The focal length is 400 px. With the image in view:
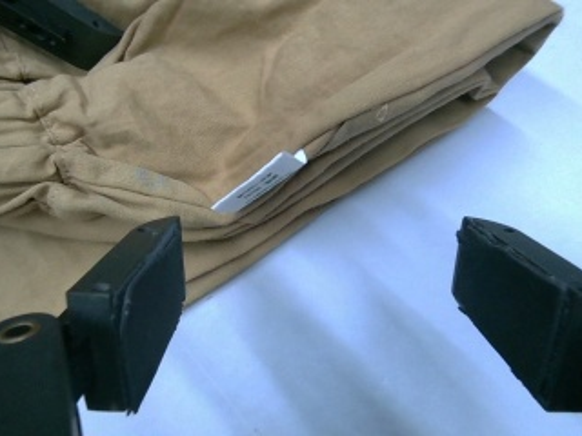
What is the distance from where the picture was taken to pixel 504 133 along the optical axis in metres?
0.150

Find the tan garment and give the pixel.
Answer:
(175, 89)

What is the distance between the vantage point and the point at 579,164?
0.143 m

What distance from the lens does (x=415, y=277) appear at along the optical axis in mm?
130

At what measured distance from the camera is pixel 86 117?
0.493 feet

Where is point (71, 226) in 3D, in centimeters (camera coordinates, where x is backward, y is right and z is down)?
(-13.5, -7.6, 0.3)

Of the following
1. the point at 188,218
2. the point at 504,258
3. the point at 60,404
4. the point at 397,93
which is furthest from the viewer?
the point at 188,218

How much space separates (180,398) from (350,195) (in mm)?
86

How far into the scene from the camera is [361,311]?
5.01 inches

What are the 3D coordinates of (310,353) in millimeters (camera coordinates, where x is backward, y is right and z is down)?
(-123, 6, 42)

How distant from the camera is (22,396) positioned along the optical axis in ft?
0.158

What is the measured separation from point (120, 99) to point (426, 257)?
127mm

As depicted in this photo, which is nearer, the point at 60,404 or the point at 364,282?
the point at 60,404

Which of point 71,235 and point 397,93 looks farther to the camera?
point 71,235

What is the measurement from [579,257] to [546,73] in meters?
0.077

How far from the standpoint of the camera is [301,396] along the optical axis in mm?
118

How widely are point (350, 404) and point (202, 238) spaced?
0.067m

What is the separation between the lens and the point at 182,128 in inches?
5.80
